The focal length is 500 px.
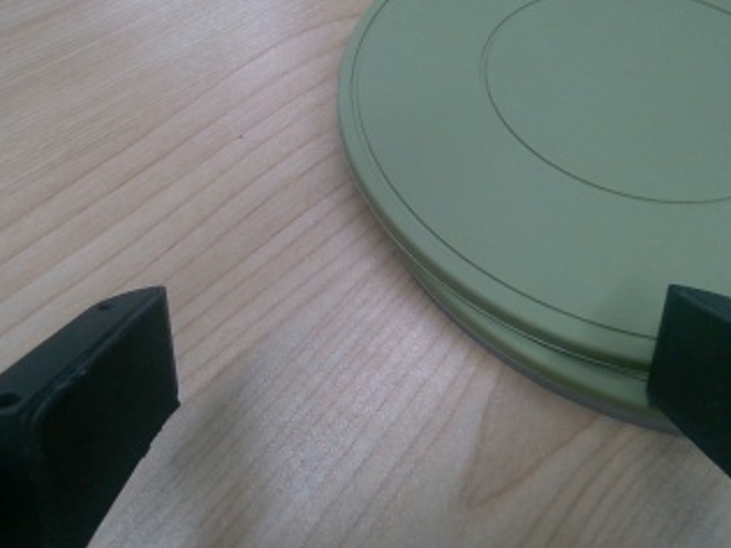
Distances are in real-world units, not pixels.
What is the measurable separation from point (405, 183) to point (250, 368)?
0.054 m

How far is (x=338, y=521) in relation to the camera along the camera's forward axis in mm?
97

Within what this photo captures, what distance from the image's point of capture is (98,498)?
66 mm

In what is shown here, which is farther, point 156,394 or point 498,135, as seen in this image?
point 498,135

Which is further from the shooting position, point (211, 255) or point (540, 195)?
point (211, 255)

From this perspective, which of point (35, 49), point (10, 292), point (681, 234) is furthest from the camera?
point (35, 49)

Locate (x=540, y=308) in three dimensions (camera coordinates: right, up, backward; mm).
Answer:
(33, -7, -96)

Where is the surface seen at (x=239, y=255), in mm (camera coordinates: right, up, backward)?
(-32, 5, -127)

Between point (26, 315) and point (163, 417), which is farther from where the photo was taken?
point (26, 315)

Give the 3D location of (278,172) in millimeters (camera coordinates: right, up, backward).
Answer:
(-24, 29, -141)

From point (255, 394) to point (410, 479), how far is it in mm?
37

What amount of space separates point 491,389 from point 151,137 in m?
0.119

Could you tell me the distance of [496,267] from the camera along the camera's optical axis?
10.6cm

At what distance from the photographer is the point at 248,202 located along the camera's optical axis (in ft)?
0.445

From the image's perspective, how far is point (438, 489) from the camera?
0.327 ft

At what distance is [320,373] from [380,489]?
0.089 feet

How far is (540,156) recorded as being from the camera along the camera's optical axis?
0.374 ft

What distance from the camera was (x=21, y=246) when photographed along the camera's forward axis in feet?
0.428

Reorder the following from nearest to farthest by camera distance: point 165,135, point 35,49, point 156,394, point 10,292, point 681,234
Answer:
point 156,394 < point 681,234 < point 10,292 < point 165,135 < point 35,49

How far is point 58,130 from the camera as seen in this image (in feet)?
0.497

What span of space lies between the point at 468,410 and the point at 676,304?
0.150 ft

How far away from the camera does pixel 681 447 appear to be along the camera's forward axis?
103 mm

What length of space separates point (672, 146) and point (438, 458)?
8.8cm
